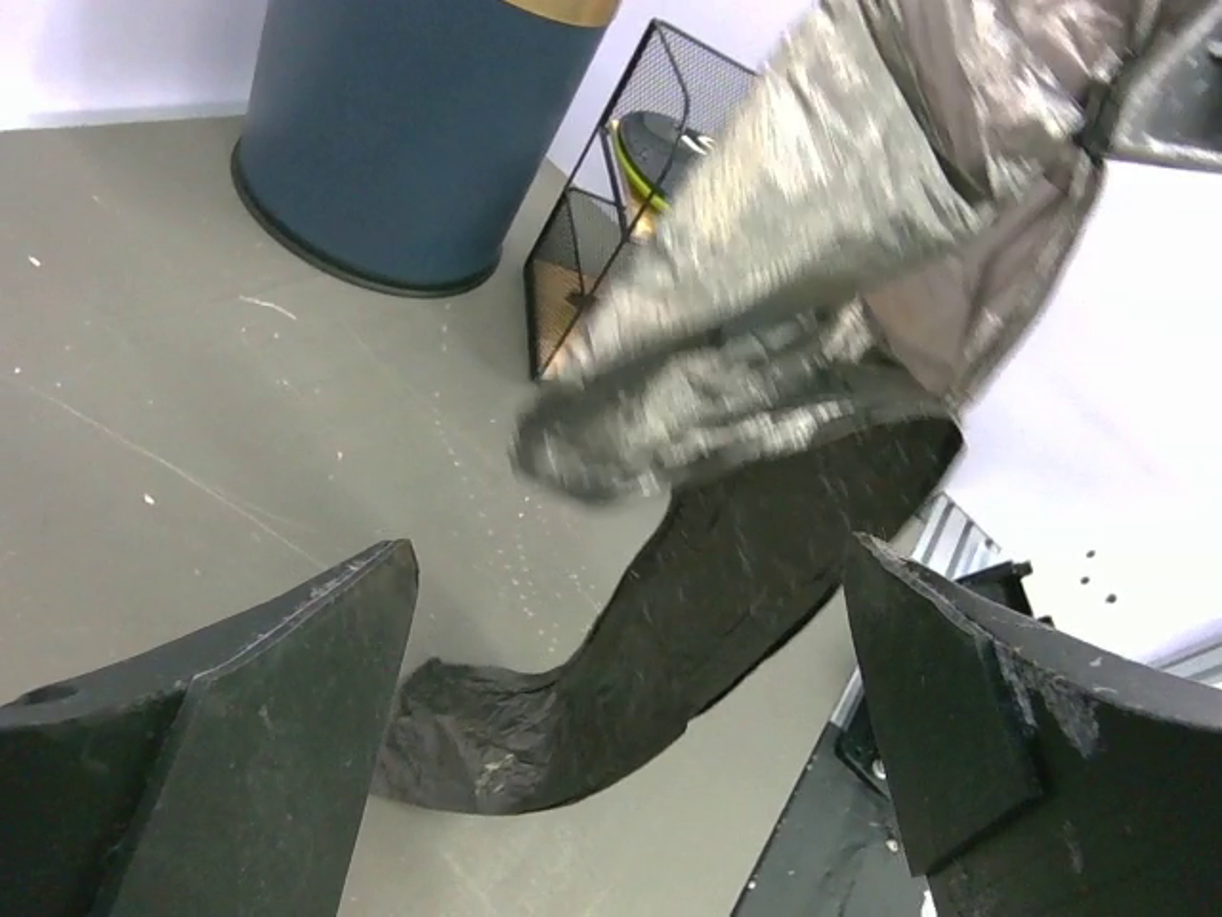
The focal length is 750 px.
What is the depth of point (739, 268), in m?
0.155
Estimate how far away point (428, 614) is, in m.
0.457
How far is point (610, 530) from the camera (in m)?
0.571
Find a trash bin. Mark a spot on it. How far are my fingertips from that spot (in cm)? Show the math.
Where the fingertips would meet: at (625, 556), depth ≈ 14.9 cm
Trash bin: at (401, 125), depth ≈ 50.2 cm
Forward = object depth - fingertip depth = 50.2 - 14.9 = 35.3 cm
Right of the fingertips ≈ -14.9 cm
Down from the fingertips ≈ -24.6 cm
Total distance = √(forward² + right² + down²) = √(35.3² + (-14.9)² + (-24.6)²) = 45.5 cm
